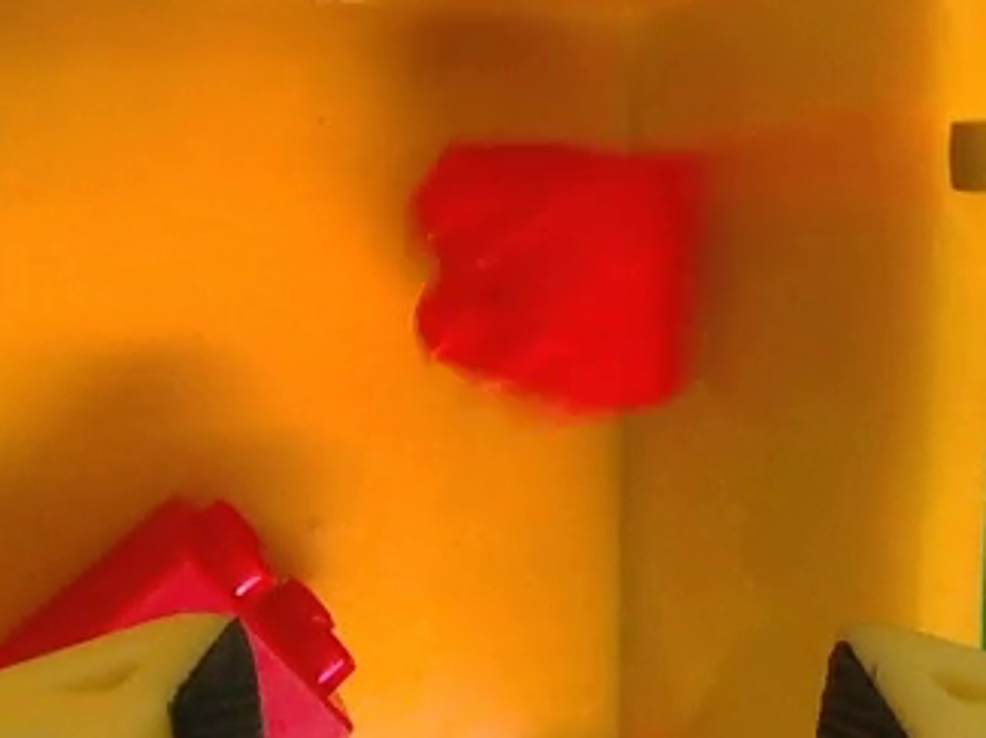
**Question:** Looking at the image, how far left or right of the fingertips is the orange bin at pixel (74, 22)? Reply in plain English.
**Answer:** Just about 6.4 cm left.

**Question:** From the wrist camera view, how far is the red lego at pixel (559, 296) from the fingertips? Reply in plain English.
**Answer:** Distance is 7.4 cm.

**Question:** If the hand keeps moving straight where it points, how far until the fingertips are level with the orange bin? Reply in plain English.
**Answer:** Estimated 9.0 cm.

